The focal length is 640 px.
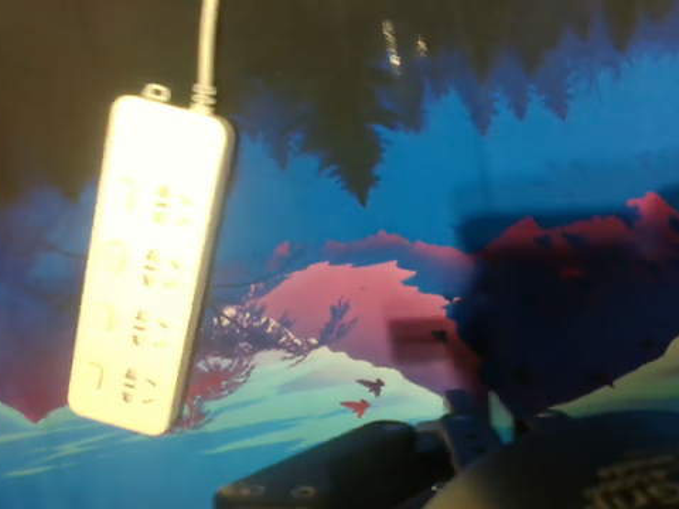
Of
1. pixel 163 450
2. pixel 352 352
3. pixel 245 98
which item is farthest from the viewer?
pixel 163 450

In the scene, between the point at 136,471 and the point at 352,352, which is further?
the point at 136,471

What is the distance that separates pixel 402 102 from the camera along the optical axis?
0.40 meters

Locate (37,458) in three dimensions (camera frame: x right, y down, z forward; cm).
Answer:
(-22.7, 15.4, 49.6)

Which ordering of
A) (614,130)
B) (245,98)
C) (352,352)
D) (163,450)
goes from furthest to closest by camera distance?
(163,450) > (352,352) > (245,98) > (614,130)

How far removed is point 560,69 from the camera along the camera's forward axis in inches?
15.12

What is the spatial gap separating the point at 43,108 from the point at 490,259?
31.0 centimetres

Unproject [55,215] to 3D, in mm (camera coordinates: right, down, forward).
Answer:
(-193, -26, 448)

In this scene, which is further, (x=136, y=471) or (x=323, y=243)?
(x=136, y=471)

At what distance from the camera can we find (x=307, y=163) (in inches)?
16.42

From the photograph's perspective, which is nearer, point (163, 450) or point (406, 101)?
point (406, 101)

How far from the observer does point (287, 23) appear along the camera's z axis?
401mm

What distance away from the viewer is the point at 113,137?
15.81 inches

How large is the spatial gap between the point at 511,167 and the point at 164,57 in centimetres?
23.1

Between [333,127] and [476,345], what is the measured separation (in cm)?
17.3

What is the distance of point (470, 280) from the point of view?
41.9cm

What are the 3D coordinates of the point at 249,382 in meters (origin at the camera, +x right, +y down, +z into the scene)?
(-0.063, 0.091, 0.457)

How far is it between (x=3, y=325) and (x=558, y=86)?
41.3 centimetres

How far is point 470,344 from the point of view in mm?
428

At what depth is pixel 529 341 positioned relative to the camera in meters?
0.42

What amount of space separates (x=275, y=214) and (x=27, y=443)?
26.2 centimetres

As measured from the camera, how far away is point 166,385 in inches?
17.07
